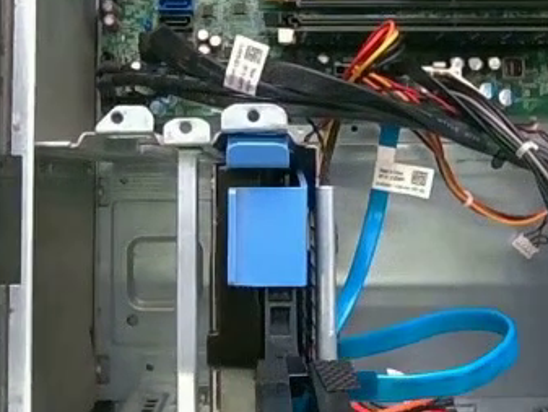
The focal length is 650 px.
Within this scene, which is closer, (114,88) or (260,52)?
(260,52)

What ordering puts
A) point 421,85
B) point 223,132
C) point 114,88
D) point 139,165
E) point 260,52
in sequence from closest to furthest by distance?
point 223,132 → point 260,52 → point 421,85 → point 114,88 → point 139,165

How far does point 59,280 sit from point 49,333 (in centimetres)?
2.6

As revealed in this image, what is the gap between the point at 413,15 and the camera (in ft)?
0.989

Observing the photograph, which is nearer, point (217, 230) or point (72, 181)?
point (217, 230)

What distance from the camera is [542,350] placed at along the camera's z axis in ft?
1.096

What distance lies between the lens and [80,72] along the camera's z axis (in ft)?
0.894

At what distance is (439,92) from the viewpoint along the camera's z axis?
0.857ft

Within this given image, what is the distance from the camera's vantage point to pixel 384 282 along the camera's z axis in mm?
331

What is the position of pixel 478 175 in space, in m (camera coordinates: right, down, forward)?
(0.102, -0.016, 0.324)

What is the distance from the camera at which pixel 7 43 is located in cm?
15.6

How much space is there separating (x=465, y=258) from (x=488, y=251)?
1.2 centimetres

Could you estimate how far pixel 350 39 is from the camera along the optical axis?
29.7cm

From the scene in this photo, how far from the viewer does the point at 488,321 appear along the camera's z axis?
20.5 centimetres

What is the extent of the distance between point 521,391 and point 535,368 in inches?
0.53

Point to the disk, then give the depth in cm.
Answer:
[264, 233], 16.9 cm

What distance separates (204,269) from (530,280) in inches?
8.41

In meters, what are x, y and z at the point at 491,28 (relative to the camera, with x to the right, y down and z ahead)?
(0.102, -0.083, 0.296)
